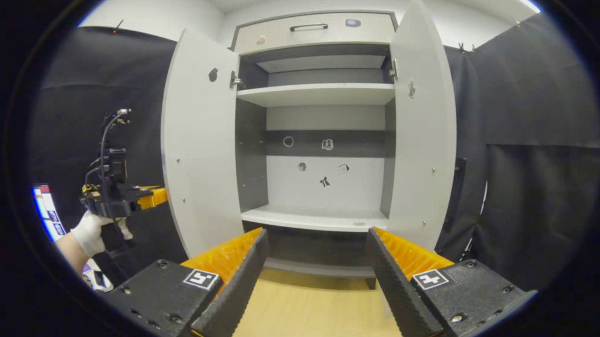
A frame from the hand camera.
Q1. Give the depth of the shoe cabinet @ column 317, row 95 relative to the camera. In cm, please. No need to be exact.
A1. The distance between the camera and the shoe cabinet @ column 317, row 95 comes out to 54 centimeters.

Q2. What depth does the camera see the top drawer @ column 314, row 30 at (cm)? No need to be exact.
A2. The depth of the top drawer @ column 314, row 30 is 44 centimeters.

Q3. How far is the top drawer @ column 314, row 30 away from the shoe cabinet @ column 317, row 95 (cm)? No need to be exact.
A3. From the top drawer @ column 314, row 30 to the shoe cabinet @ column 317, row 95 it is 24 centimeters.

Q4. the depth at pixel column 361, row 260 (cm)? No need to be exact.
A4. The photo places pixel column 361, row 260 at a depth of 63 centimeters.

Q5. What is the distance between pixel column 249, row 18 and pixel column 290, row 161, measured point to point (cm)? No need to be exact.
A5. The estimated distance from pixel column 290, row 161 to pixel column 249, row 18 is 149 centimeters.

